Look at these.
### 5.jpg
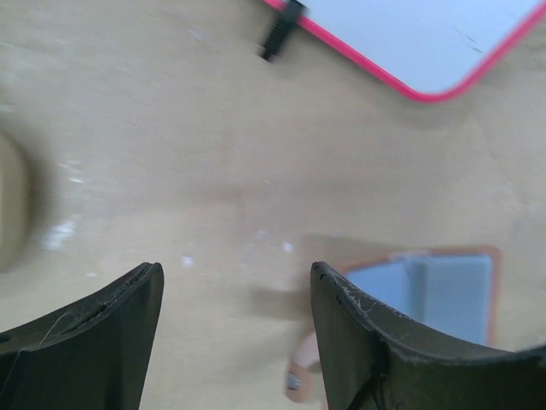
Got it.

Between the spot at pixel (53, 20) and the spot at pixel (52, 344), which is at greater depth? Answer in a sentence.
Of the spot at pixel (53, 20) and the spot at pixel (52, 344), the one farther from the camera is the spot at pixel (53, 20).
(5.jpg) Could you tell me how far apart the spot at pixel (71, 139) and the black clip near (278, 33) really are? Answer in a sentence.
The 3D distance between the spot at pixel (71, 139) and the black clip near (278, 33) comes to 149 millimeters.
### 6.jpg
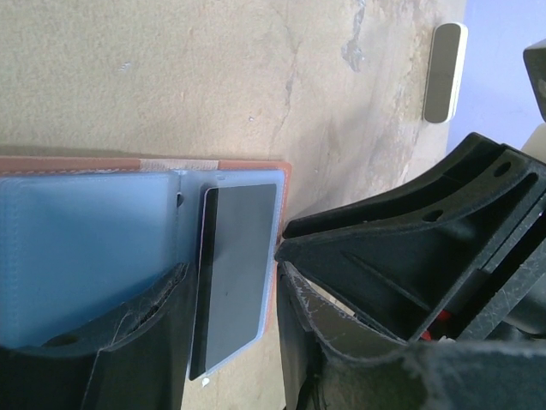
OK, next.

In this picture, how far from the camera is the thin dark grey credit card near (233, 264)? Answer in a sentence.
Along the camera's viewing axis, the thin dark grey credit card near (233, 264) is 171 millimeters out.
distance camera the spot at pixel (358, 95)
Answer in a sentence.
The depth at the spot at pixel (358, 95) is 279 millimeters.
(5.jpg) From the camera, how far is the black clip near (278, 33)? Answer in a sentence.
The z-distance from the camera to the black clip near (278, 33) is 226 millimeters.
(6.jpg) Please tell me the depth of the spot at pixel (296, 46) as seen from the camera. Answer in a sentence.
The spot at pixel (296, 46) has a depth from the camera of 201 millimeters.
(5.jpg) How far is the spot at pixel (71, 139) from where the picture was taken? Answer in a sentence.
The range from the camera to the spot at pixel (71, 139) is 233 millimeters.
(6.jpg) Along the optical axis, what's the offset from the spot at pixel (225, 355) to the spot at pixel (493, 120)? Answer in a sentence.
The additional distance from the camera to the spot at pixel (493, 120), beyond the spot at pixel (225, 355), is 374 millimeters.
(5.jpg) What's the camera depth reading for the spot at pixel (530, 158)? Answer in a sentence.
The image puts the spot at pixel (530, 158) at a depth of 293 millimeters.
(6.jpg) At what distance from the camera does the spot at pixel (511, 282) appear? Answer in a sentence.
In camera coordinates, the spot at pixel (511, 282) has a depth of 160 millimeters.
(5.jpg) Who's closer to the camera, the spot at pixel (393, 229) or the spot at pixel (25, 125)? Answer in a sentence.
Of the spot at pixel (393, 229) and the spot at pixel (25, 125), nearest the camera position is the spot at pixel (25, 125).
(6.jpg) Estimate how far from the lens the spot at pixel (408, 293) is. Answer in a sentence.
The depth of the spot at pixel (408, 293) is 178 millimeters.
